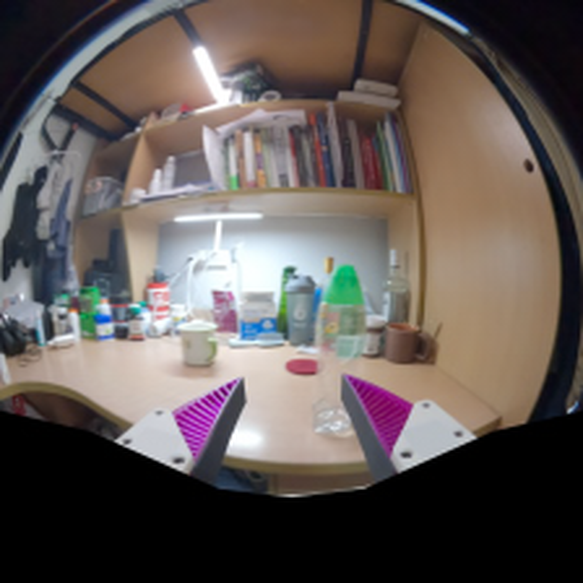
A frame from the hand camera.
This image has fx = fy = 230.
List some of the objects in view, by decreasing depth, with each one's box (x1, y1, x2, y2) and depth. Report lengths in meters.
1. green bottle: [276, 265, 297, 338]; 0.775 m
2. gray shaker bottle: [286, 273, 315, 346]; 0.683 m
3. clear glass bottle: [383, 250, 411, 323]; 0.645 m
4. book: [273, 125, 292, 187]; 0.620 m
5. book: [359, 133, 377, 190]; 0.612 m
6. book: [242, 128, 258, 187]; 0.603 m
7. book: [336, 117, 357, 187]; 0.590 m
8. book: [328, 102, 344, 187]; 0.571 m
9. red round coaster: [286, 359, 318, 375]; 0.522 m
10. brown mug: [385, 323, 435, 364]; 0.520 m
11. white mug: [177, 320, 219, 367]; 0.484 m
12. clear plastic bottle: [312, 265, 367, 437]; 0.255 m

